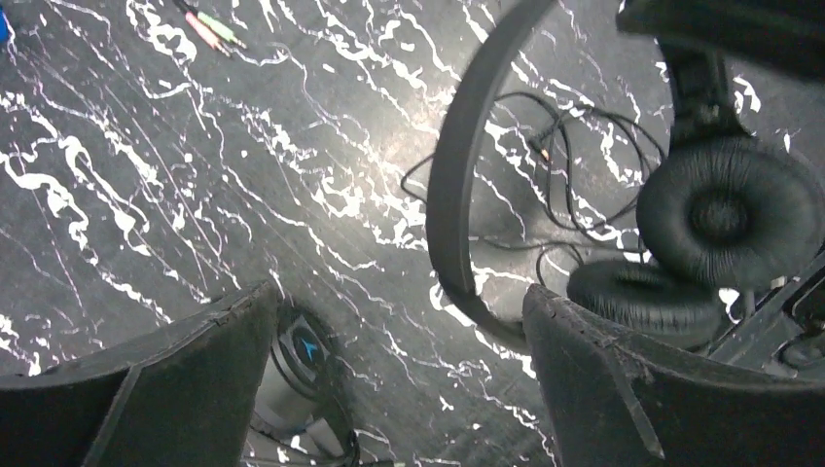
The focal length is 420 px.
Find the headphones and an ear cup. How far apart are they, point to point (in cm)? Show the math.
Headphones: pixel (720, 165), depth ~ 17.3 cm
Ear cup: pixel (732, 198), depth ~ 17.6 cm
Difference in the image plane ~ 1.5 cm
Depth difference = 17.6 - 17.3 = 0.3 cm
Distance = sqrt(difference in the image plane**2 + depth difference**2) = sqrt(1.5**2 + 0.3**2) = 1.5 cm
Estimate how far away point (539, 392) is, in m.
0.38
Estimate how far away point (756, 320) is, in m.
0.37
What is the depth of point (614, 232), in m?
0.37
